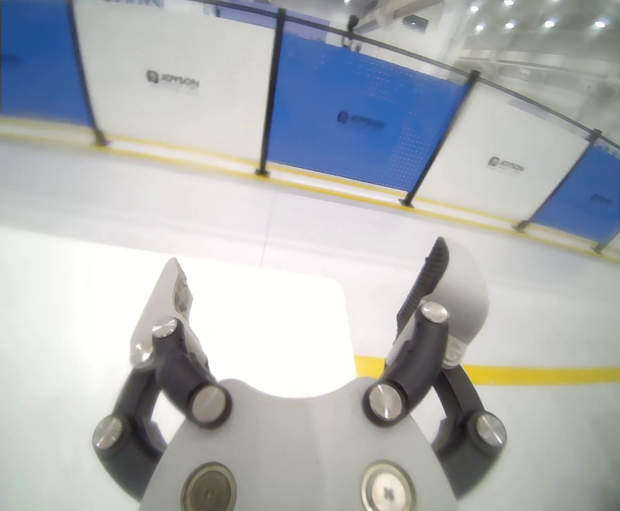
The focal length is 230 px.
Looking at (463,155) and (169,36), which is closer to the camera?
(169,36)

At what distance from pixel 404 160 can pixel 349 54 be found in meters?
0.958

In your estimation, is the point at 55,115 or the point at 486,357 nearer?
the point at 486,357

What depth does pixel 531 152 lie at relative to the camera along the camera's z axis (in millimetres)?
2017

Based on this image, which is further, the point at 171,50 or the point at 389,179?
the point at 389,179

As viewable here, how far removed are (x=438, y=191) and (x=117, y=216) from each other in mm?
2686

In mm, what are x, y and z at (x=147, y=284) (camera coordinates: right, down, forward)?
(-287, 68, 418)

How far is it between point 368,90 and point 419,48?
52.3 centimetres

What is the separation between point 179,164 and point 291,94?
43.24 inches

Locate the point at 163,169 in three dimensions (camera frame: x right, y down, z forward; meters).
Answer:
(-1.159, -0.638, 1.886)

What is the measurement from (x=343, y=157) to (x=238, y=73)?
1044 mm

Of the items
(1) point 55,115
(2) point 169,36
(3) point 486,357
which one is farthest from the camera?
(1) point 55,115

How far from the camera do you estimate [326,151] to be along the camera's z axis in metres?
2.035

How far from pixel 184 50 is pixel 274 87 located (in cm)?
66.8

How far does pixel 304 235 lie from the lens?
5.312 ft

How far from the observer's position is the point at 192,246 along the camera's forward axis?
4.465 feet

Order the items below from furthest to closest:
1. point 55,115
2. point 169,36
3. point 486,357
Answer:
point 55,115 > point 169,36 > point 486,357

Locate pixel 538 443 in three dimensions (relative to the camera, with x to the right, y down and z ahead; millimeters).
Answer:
(1048, 877, 911)

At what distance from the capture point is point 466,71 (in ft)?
5.591

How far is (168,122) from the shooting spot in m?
1.874

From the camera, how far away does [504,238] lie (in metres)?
2.123

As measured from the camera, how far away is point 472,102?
1.782 meters

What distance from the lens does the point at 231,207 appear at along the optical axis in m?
1.691
